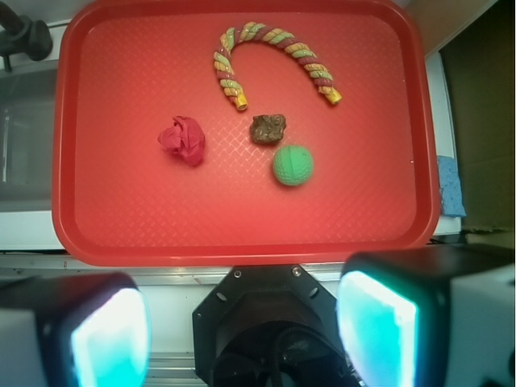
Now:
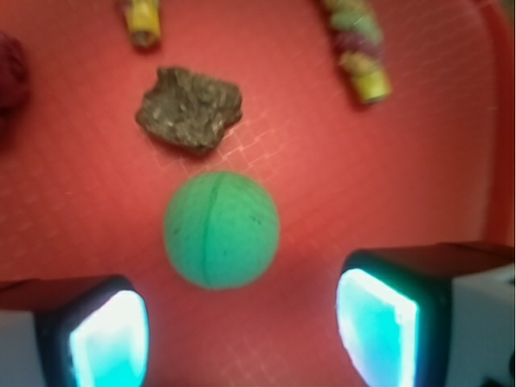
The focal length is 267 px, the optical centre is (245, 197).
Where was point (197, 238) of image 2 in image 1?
[288, 164]
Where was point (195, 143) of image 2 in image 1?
[276, 138]
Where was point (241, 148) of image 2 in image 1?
[289, 137]
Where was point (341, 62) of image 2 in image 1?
[319, 90]
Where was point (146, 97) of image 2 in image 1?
[253, 128]
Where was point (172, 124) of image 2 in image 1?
[267, 134]
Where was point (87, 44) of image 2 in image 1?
[220, 115]
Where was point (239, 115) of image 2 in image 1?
[285, 125]
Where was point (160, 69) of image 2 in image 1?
[254, 117]
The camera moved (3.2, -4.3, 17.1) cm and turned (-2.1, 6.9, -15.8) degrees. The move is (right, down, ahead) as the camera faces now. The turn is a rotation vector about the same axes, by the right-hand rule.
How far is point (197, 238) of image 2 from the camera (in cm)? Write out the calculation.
Match in image 1: (288, 164)
Lens distortion: small
Without the rotation = (288, 164) rotated by (2.1, -6.9, 15.8) degrees = (265, 163)
Disparity in y = 163 - 238 = -75 px
Pixels from centre = 163 - 197 = -34 px
Depth = (focal length * move down - pixels from centre * move ahead) / disparity = (267 * (-4.3) - (-34) * 17.1) / (-75) = (-1148.1 - (-581.4)) / (-75) = -566.7 / (-75) = 7.6 cm
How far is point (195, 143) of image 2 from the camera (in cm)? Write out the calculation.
Match in image 1: (276, 138)
Lens distortion: small
Without the rotation = (276, 138) rotated by (2.1, -6.9, 15.8) degrees = (260, 135)
Disparity in x = 260 - 195 = 65 px
Pixels from centre = 260 - 245 = 15 px
Depth = (focal length * move right - pixels from centre * move ahead) / disparity = (267 * 3.2 - 15 * 17.1) / 65 = (854.4 - 256.5) / 65 = 597.9 / 65 = 9.2 cm
